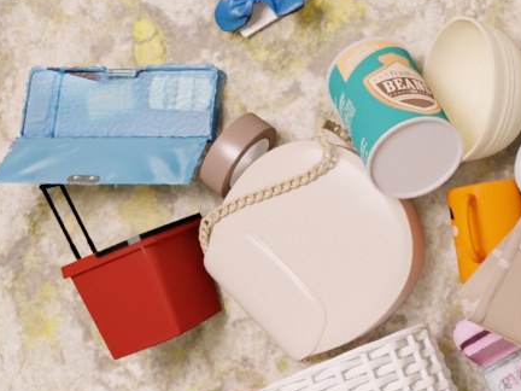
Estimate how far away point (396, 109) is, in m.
1.078
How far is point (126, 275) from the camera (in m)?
1.114
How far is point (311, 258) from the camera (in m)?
1.109
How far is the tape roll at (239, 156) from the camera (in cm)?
119.4
